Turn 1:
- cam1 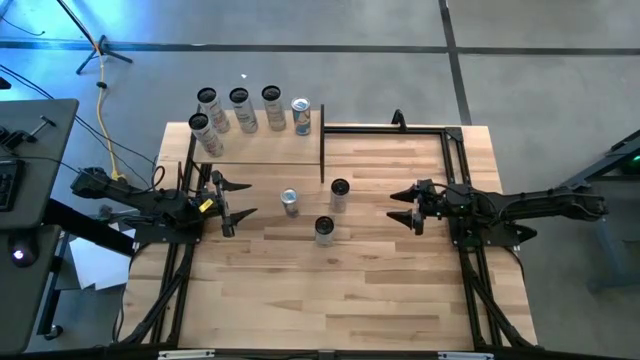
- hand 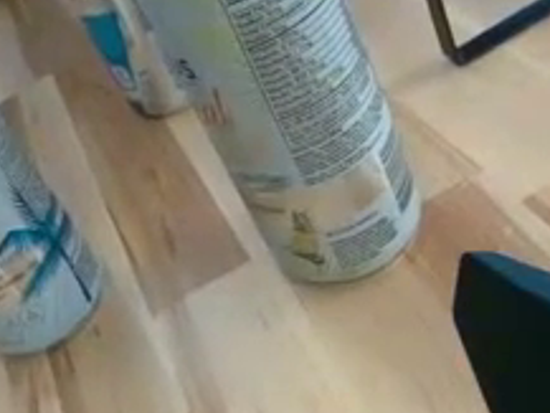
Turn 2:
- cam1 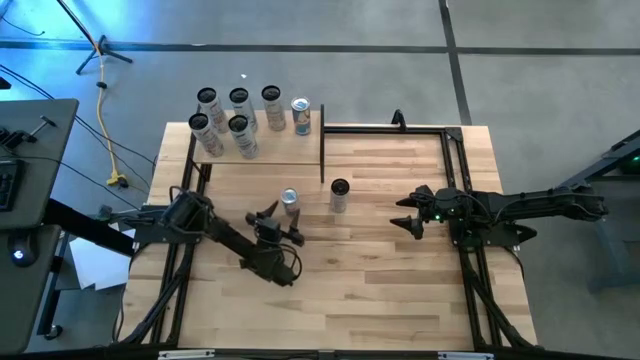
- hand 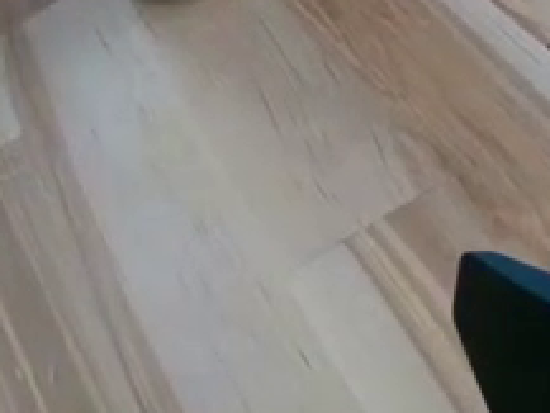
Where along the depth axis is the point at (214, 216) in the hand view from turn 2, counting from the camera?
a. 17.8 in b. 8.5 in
b.
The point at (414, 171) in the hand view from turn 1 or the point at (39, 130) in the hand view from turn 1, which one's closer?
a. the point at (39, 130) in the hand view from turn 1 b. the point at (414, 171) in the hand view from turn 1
b.
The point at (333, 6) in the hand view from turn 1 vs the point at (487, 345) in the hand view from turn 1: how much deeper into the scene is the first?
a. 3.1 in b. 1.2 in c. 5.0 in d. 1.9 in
c.
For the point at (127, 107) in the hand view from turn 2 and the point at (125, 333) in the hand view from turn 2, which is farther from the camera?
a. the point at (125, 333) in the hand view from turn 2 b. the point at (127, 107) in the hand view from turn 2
b.
